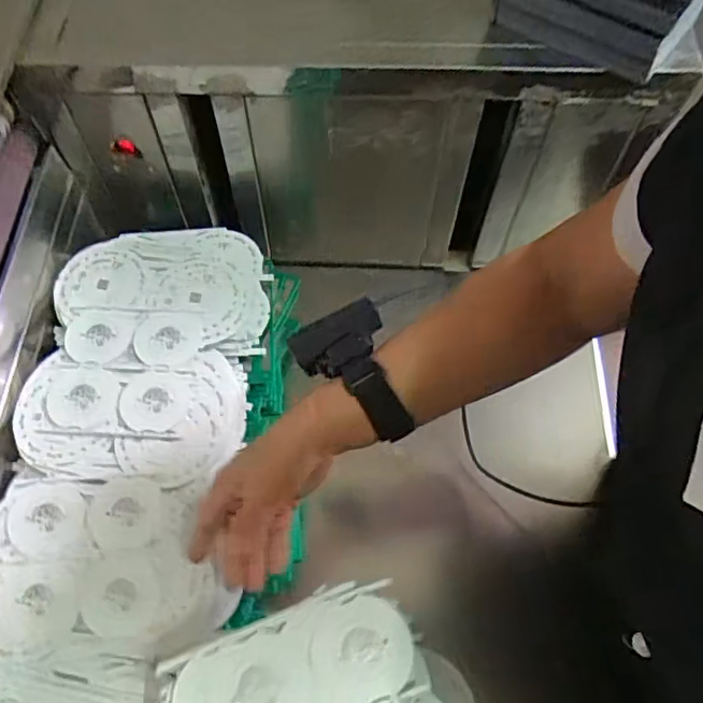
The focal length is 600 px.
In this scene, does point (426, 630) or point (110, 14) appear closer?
point (110, 14)

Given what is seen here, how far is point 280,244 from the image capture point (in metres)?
0.757

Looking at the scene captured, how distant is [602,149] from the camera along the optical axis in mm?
610

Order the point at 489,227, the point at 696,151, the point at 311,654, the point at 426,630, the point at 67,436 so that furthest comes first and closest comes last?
the point at 426,630, the point at 489,227, the point at 67,436, the point at 311,654, the point at 696,151

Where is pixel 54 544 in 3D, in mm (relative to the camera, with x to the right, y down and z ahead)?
(-254, 165, 482)

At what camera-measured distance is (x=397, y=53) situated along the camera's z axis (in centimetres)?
55.9

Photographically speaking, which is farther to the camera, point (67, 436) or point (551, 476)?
point (551, 476)

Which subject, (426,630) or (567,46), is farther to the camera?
(426,630)

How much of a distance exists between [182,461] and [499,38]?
0.462 m

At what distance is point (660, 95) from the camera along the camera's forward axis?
565mm

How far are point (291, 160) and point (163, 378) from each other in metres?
0.268

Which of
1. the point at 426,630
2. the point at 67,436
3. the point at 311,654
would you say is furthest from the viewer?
the point at 426,630

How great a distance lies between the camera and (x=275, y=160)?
64.8 centimetres

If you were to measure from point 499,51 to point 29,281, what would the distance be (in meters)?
0.492

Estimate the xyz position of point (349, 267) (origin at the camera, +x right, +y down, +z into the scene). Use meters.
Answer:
(-0.007, -0.105, 0.797)

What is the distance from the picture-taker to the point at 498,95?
0.572 m

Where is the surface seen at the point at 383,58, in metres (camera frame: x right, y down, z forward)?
(0.024, -0.253, 0.557)

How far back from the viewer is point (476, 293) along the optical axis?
1.355ft

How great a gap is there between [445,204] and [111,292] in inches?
14.91

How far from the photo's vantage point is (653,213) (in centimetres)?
32.1

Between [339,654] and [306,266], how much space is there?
0.520m

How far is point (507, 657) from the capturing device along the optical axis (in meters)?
0.731

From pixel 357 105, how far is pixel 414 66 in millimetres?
61
